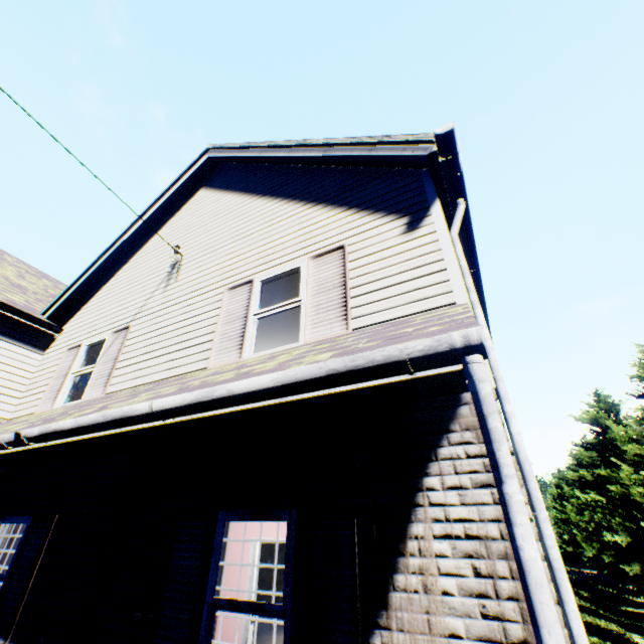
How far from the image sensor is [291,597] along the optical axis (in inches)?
114

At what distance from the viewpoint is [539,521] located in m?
2.80

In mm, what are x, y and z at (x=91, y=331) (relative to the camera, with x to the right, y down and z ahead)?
(-5547, 230, 7734)

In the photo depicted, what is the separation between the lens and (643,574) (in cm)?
1698

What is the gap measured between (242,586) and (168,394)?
6324 millimetres

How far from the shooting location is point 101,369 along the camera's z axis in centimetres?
655

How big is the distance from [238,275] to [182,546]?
161 inches

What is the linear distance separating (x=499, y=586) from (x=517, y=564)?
1144 mm

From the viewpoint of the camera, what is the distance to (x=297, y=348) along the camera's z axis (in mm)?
4012

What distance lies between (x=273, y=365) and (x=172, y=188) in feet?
25.9

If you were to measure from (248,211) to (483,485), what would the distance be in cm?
641

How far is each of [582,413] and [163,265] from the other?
26886 millimetres

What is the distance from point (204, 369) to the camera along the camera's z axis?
5051mm

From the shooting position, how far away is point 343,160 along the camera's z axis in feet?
18.3

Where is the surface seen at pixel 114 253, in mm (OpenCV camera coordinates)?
(-5571, -1848, 8633)

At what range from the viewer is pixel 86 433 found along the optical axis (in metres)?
3.42

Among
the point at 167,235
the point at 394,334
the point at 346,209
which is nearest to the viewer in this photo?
the point at 394,334

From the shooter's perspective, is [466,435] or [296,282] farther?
[296,282]

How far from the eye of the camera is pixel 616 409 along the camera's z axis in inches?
827

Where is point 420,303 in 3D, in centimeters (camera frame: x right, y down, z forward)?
(116, -22, 380)

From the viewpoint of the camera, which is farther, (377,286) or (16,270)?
(16,270)

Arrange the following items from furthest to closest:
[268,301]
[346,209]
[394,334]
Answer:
1. [268,301]
2. [346,209]
3. [394,334]
